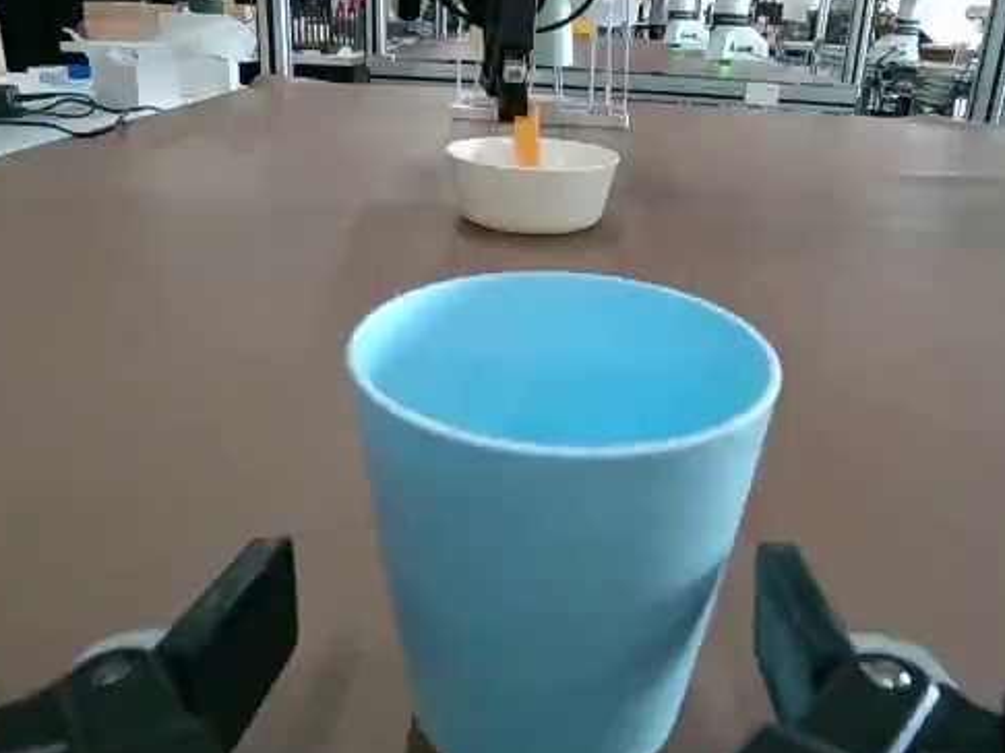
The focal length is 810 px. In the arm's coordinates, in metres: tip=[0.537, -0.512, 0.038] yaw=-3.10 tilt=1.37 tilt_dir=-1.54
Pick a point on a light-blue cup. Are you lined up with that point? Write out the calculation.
Light-blue cup: pixel (563, 509)
Going straight down, the gripper lands at: (524, 721)
Gap right in the image ≈ 0.006 m
Gap up in the image ≈ -0.030 m (measured in the arm's xy plane; from this camera angle, the point appears above the landing spot)
Image right, in the arm's axes = (cos(yaw), sin(yaw)) = (cos(-3.10), sin(-3.10)) = (-0.999, -0.042)
Image up, in the arm's axes = (-sin(yaw), cos(yaw)) = (0.042, -0.999)
Move = gap right × image right + gap up × image up = 0.006 × (-0.999, -0.042) + (-0.030) × (0.042, -0.999) = (-0.007, 0.030) m
Target = tip + move = (0.537, -0.512) + (-0.007, 0.030) = (0.530, -0.482) m
Length of the move = √((-0.007)² + 0.030²) = 0.031 m
Lined up (within 0.02 m)? 0.031 ≥ 0.02, so no
